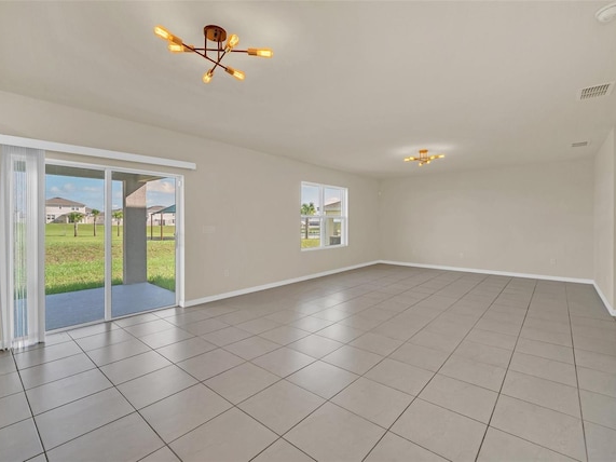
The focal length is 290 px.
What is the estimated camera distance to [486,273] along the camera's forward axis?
23.4ft

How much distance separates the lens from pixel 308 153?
581cm

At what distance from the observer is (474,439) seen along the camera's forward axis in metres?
1.74

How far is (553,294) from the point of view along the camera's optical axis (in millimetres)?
5143

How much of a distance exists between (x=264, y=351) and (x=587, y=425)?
100 inches

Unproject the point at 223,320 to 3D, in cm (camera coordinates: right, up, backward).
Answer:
(-114, -122, -397)

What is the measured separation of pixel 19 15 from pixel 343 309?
4392 mm

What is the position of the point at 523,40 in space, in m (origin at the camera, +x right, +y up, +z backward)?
(1.65, 1.46, -2.15)

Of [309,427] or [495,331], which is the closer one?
[309,427]

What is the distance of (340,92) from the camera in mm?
3067

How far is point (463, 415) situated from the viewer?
77.2 inches

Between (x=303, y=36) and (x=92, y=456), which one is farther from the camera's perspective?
(x=303, y=36)

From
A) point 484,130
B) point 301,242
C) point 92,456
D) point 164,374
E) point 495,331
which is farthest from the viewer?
point 301,242

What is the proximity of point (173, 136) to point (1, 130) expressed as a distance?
180 centimetres

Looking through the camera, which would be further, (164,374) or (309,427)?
(164,374)

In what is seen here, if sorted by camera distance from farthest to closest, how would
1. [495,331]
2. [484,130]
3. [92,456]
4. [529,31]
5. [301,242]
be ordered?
[301,242]
[484,130]
[495,331]
[529,31]
[92,456]

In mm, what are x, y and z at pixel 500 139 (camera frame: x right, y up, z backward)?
(3205, 1520, -4705)

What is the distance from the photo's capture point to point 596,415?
75.7 inches

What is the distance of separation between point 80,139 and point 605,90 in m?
5.97

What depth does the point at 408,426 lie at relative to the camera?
1860mm

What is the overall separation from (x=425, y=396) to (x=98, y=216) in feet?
14.2

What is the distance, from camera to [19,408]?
2134mm

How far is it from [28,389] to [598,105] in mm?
6377
